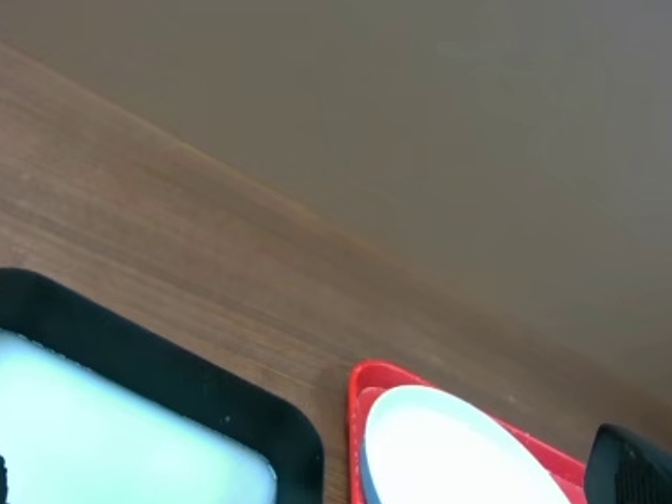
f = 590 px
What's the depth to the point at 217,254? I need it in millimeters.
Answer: Approx. 451 millimeters
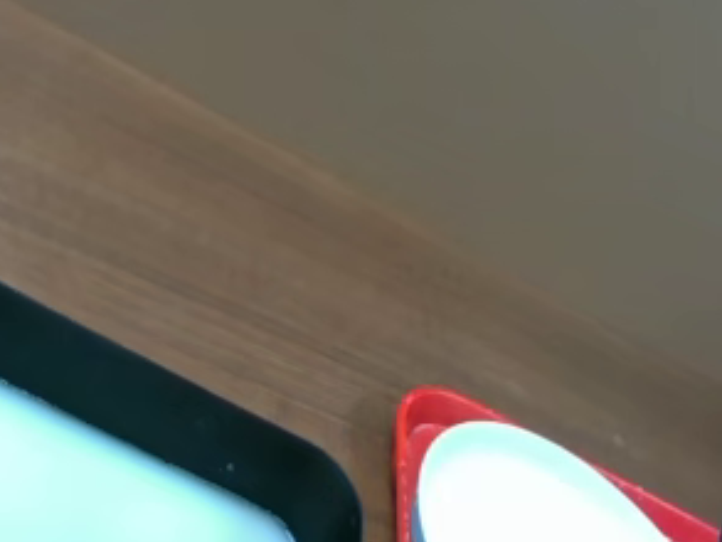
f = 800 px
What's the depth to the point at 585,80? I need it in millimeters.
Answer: Approx. 586 millimeters
